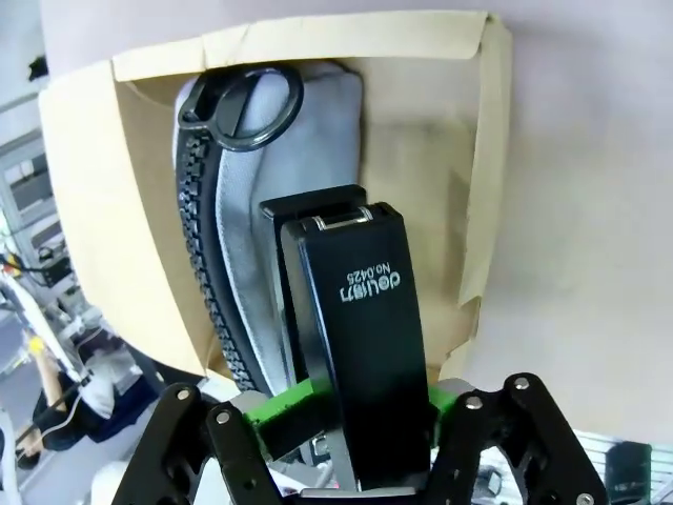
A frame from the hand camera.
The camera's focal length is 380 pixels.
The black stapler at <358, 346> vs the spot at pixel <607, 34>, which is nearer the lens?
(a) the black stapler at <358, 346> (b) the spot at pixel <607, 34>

(a) the black stapler at <358, 346>

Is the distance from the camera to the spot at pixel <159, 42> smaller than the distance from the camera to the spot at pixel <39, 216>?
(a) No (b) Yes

(b) Yes

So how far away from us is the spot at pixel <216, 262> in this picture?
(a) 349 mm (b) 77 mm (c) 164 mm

(c) 164 mm

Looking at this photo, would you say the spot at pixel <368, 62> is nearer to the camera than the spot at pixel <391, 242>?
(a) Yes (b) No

(b) No

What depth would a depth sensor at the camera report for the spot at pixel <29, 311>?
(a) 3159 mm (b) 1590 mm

(b) 1590 mm

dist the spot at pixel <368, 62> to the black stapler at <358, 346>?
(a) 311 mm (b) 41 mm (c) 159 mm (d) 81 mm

(c) 159 mm

